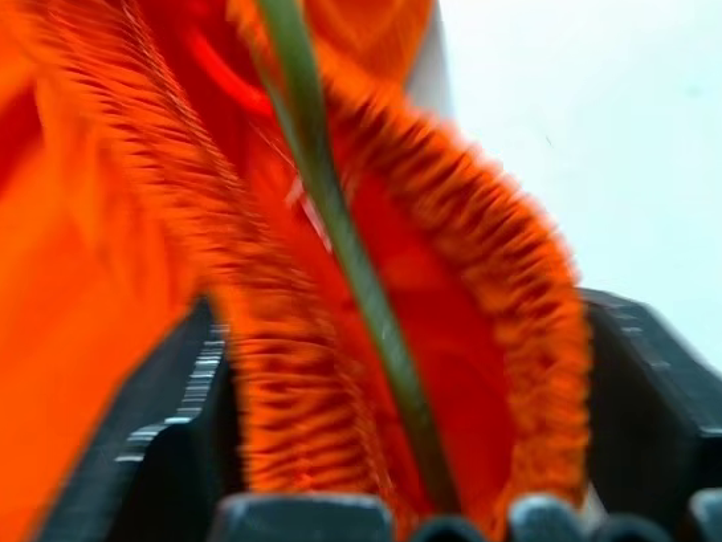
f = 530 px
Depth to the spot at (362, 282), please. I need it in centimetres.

7.5 cm

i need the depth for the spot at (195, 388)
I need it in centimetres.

6.1 cm

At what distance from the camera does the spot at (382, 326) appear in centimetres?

7.3 cm

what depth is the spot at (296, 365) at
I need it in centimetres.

6.5 cm

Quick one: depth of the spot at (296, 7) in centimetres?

7.0 cm

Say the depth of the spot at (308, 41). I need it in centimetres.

7.1 cm

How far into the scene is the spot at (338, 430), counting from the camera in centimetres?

6.6 cm

